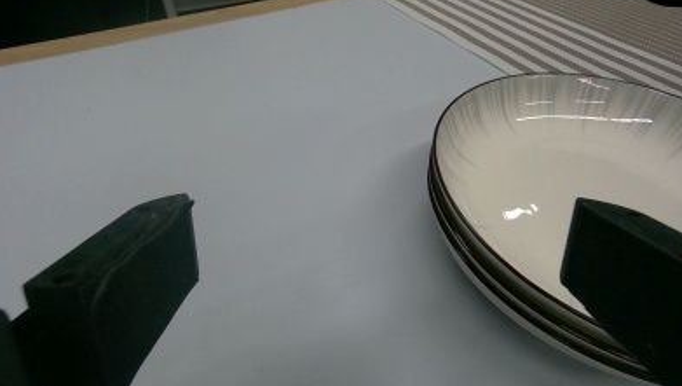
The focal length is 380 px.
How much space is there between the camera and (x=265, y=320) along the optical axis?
173mm

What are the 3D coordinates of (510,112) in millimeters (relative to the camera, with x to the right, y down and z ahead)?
(109, -52, 243)

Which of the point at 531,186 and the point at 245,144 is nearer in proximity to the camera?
the point at 531,186

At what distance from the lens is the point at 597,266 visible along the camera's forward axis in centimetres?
8.0

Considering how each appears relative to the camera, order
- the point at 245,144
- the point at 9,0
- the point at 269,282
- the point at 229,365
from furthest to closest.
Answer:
1. the point at 9,0
2. the point at 245,144
3. the point at 269,282
4. the point at 229,365

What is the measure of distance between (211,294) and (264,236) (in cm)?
4.1

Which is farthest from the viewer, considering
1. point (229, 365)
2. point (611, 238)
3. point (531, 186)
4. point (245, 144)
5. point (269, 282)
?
point (245, 144)

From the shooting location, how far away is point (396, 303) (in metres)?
0.18

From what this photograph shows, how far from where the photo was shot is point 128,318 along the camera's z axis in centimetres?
6.0

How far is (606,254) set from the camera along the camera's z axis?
7.8cm

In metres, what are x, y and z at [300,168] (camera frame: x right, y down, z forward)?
(-0.026, -0.016, 0.246)

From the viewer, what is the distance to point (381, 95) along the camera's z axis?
0.31 metres

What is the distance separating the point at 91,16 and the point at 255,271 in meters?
1.63

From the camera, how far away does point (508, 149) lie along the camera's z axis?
23.9cm

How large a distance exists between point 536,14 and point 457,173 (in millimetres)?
331

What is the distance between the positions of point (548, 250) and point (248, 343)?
6.06 inches

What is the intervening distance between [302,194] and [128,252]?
0.558 ft

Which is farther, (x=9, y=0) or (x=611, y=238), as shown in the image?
(x=9, y=0)

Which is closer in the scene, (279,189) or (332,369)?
(332,369)

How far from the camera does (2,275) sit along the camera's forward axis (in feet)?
0.60

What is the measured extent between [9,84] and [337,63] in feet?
0.91

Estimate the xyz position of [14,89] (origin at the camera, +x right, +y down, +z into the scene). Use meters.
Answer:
(-0.267, -0.084, 0.304)

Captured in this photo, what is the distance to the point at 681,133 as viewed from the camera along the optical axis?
0.730 feet
